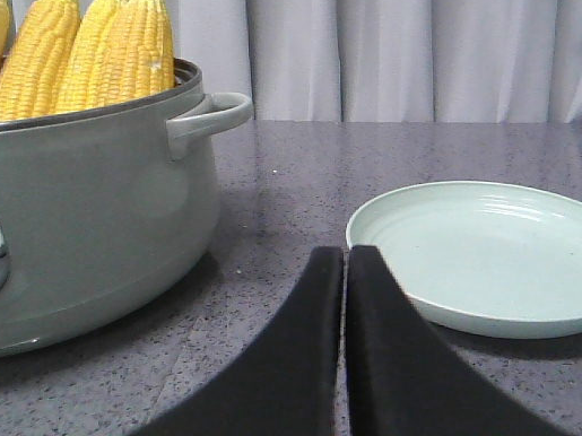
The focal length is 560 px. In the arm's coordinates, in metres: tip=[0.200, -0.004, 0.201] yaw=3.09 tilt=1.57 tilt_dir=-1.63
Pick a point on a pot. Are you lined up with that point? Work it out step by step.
Pot: pixel (102, 195)
Going straight down, the gripper lands: below the picture
Offset right in the picture ~ -0.124 m
Offset up in the picture ~ 0.163 m
Picture right, in the arm's axes = (cos(yaw), sin(yaw)) = (cos(3.09), sin(3.09)) = (-0.999, 0.052)
Picture up, in the arm's axes = (-sin(yaw), cos(yaw)) = (-0.052, -0.999)
Move = offset right * picture right + offset up * picture up = -0.124 * (-0.999, 0.052) + 0.163 * (-0.052, -0.999) = (0.115, -0.169) m
Goal = tip + move = (0.200, -0.004) + (0.115, -0.169) = (0.315, -0.173) m
Distance to move = sqrt(0.115**2 + (-0.169)**2) = 0.204 m
Lined up (within 0.02 m)? 0.204 >= 0.02, so no
